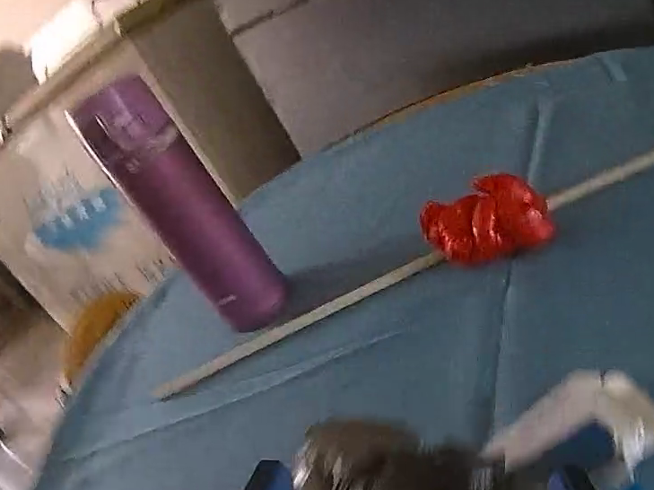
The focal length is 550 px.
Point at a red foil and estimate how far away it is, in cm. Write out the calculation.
Position in the image: (487, 228)
Opposite edges: (425, 239), (545, 200)
Size in pixels = sqrt((545 - 425)**2 + (239 - 200)**2) = 126 px
Actual size ~ 9.8 cm
Depth = focal length * actual size / size in pixels = 550 * 9.8 / 126 = 42.8 cm
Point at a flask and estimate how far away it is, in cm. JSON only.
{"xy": [182, 214], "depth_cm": 41.2}
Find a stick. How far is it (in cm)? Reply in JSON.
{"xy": [317, 313], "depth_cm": 47.1}
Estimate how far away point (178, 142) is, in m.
0.397
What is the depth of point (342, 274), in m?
0.503
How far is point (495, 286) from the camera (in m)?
0.411
